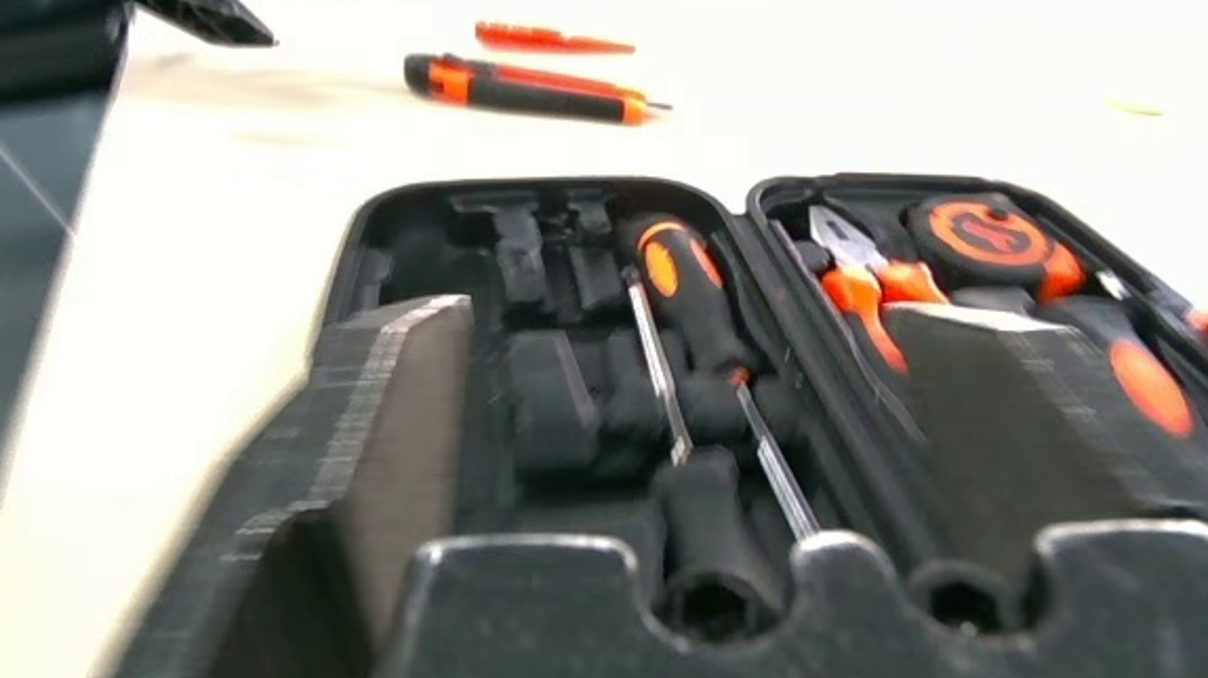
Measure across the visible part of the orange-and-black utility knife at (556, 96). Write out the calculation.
Physical size ≈ 12.8 cm
Edge pixels: (405, 71), (648, 112)
Size in the image = √((648 - 405)² + (112 - 71)²) = 246 px
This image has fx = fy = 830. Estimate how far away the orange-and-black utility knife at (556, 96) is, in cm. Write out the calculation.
Distance = focal length · physical size / size in the image = 830 · 12.8 / 246 = 43.2 cm
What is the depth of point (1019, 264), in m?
0.294
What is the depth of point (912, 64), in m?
0.559
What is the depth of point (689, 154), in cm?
41.0
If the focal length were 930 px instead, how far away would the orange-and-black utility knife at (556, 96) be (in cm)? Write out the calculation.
Distance = focal length · physical size / size in the image = 930 · 12.8 / 246 = 48.4 cm
